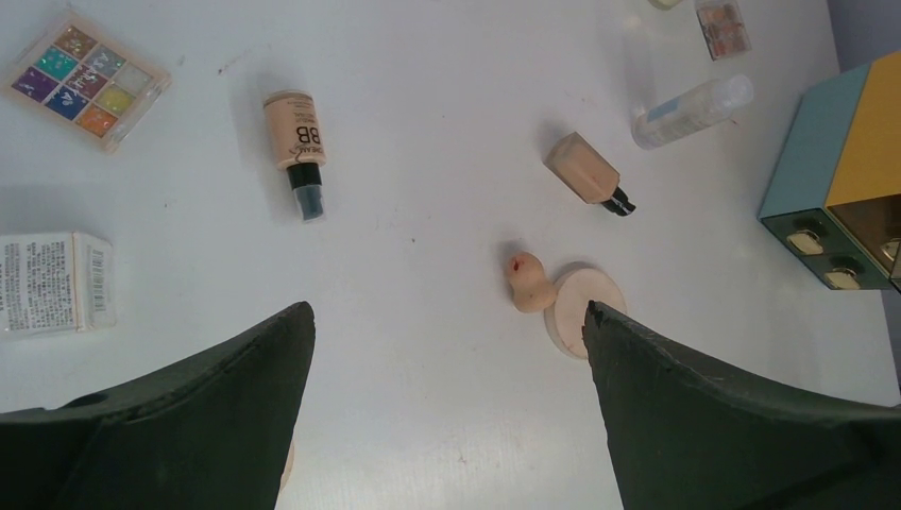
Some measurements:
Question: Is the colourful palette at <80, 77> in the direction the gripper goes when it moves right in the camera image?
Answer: No.

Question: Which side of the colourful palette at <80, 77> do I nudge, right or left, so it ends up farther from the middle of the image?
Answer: Right.

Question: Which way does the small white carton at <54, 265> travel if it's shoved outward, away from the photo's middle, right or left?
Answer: Left.

